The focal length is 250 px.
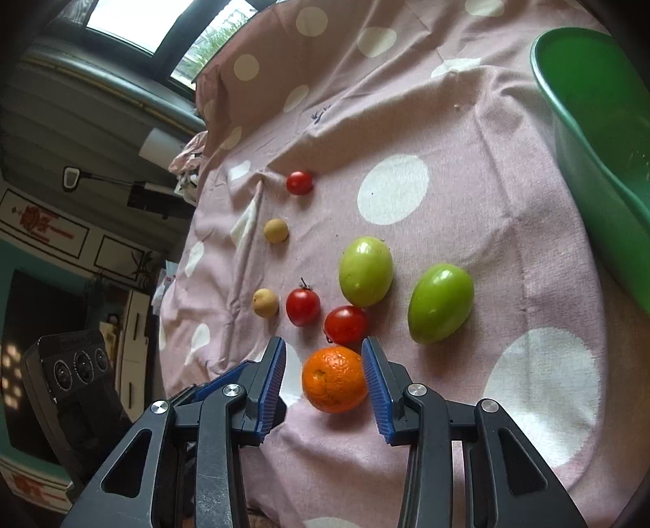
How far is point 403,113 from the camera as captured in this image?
0.183m

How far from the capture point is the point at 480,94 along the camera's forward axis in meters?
0.131

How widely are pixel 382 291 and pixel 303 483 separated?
0.141 meters

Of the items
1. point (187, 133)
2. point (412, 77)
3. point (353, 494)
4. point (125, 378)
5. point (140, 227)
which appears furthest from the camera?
point (140, 227)

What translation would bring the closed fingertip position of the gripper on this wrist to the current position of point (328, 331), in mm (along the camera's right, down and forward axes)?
(2, -2, 34)

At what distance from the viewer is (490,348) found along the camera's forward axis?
108 millimetres

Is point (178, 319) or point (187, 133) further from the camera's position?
point (187, 133)

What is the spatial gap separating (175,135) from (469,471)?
53.50 inches

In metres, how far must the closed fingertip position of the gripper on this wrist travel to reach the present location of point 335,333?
0.031

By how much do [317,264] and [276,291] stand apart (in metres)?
0.055

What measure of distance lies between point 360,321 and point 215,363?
0.506 feet

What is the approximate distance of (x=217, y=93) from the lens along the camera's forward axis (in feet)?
1.455

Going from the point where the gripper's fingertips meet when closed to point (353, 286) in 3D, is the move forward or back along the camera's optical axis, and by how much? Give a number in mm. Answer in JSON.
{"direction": "forward", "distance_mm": 24}

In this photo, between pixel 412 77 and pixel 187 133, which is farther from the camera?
pixel 187 133

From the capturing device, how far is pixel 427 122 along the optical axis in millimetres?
174

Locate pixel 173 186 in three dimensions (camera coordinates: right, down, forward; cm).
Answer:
(-86.4, -53.0, 117.8)

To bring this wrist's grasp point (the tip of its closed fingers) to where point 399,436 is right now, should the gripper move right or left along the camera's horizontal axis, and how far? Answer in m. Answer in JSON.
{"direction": "right", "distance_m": 0.021}

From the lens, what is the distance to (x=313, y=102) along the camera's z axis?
1.094 feet

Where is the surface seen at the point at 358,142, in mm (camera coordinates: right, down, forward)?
(34, -135, 221)

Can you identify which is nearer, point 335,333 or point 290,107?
point 335,333

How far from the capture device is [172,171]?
63.1 centimetres

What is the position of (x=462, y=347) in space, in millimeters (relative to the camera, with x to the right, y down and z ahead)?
(77, 39, 121)

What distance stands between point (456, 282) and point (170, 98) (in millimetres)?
1475

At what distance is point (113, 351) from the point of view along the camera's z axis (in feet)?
4.805

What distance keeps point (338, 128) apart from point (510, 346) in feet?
0.782

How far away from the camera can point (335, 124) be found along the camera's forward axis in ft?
0.732

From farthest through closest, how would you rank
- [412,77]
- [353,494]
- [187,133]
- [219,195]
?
1. [187,133]
2. [219,195]
3. [412,77]
4. [353,494]
